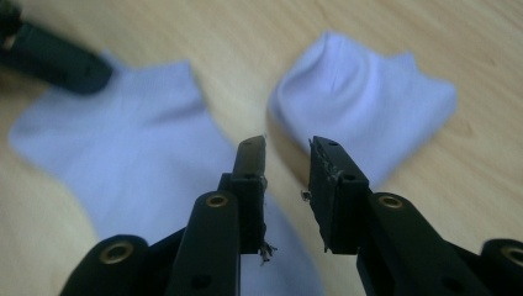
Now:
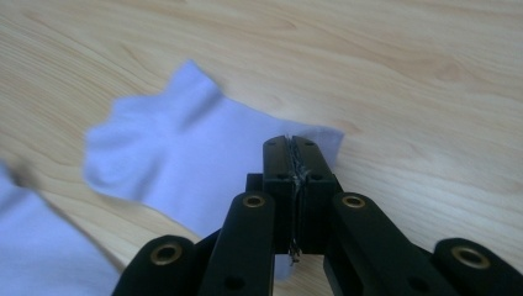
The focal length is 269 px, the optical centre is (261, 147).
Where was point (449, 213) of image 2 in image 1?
out of view
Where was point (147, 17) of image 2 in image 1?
out of view
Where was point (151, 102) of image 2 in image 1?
[343, 84]
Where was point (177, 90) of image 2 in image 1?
[379, 85]
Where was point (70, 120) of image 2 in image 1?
[247, 64]
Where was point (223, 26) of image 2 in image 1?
[421, 38]
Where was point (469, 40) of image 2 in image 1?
out of view
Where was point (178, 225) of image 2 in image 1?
hidden
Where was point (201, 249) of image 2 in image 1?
on the gripper
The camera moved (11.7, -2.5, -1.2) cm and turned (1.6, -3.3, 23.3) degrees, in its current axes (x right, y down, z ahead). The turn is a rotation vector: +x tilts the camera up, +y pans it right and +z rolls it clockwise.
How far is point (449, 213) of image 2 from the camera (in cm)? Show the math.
Same point in image 1: out of view, so can't triangulate
Estimated depth ≈ 13.6 cm
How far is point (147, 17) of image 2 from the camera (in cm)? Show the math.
Same point in image 1: out of view, so can't triangulate
Estimated depth ≈ 21.9 cm
